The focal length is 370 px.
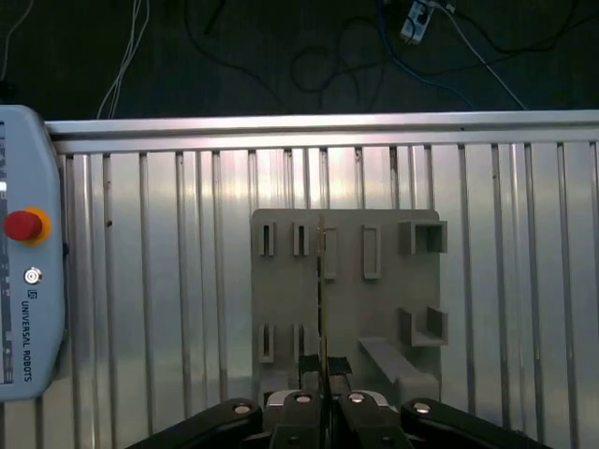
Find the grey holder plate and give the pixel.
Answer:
(374, 310)

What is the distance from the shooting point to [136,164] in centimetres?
40.5

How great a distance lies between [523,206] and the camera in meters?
0.423

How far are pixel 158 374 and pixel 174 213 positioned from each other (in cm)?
17.6

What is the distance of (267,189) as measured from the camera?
1.349ft

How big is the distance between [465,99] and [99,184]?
1255mm

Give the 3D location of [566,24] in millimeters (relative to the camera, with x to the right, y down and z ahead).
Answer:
(961, -735, 1313)

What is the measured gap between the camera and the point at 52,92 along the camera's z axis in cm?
121.7

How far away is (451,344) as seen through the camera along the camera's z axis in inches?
16.36

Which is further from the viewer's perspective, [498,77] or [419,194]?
[498,77]

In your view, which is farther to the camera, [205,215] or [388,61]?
[388,61]

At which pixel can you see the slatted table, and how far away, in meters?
(515, 282), 0.421 meters

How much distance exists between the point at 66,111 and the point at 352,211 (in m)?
1.213

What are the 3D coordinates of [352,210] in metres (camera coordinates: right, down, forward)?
(0.060, -0.021, 0.406)

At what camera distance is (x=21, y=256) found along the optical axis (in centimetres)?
36.3

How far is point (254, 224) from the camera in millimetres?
403

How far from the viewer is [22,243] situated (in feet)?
1.192

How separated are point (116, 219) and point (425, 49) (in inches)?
48.50

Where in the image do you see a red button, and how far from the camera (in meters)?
(23,225), 0.346 meters
